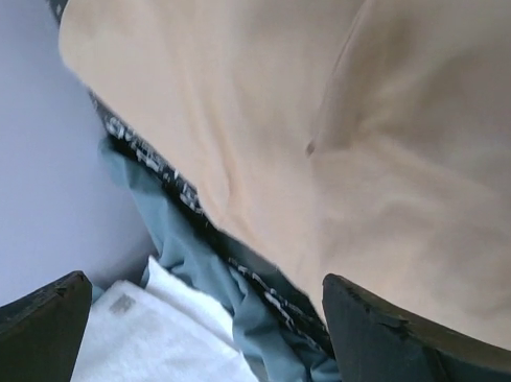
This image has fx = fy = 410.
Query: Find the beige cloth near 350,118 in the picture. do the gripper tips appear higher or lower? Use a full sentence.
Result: The gripper tips are lower in the picture.
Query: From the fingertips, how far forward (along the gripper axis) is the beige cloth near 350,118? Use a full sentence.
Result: Measured along the approach axis, the fingertips are short of the beige cloth near 350,118 by 7.7cm.
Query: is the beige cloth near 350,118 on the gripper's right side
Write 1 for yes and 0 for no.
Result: 1
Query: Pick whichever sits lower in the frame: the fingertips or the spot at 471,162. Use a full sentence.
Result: In the frame, the fingertips appear lower than the spot at 471,162.
